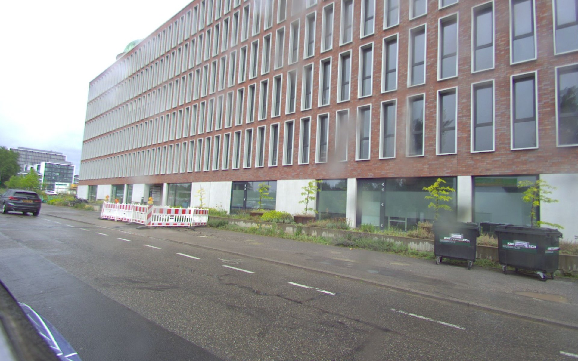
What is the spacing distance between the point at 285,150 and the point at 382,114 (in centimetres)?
684

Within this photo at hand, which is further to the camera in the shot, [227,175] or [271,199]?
[227,175]

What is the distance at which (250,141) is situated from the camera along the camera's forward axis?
76.0 feet

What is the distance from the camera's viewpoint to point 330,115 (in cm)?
1759

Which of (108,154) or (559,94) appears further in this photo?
(108,154)

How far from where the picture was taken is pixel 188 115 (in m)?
29.6

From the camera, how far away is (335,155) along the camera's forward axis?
17.1m

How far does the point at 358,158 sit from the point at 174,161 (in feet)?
67.1

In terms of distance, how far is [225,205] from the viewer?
77.6 ft

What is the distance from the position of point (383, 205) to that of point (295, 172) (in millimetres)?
6091

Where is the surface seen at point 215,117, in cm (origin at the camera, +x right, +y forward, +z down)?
(-596, 2578, -519)

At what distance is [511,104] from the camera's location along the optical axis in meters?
11.7

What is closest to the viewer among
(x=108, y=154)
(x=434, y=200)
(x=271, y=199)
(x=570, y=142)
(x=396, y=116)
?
(x=570, y=142)

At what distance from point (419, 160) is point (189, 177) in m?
20.4

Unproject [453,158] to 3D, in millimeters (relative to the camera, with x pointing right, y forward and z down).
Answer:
(7308, 13010, -859)

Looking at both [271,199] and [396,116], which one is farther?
[271,199]

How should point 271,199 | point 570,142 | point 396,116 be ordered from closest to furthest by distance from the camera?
point 570,142, point 396,116, point 271,199

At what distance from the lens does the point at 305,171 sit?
18479 mm

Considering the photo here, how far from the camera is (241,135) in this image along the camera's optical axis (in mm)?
23160

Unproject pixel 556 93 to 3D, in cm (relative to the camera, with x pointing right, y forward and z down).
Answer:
(993, 1096, -305)

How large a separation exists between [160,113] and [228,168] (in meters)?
14.6

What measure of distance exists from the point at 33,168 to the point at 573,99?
83.9 m

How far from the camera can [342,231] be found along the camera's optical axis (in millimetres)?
13034
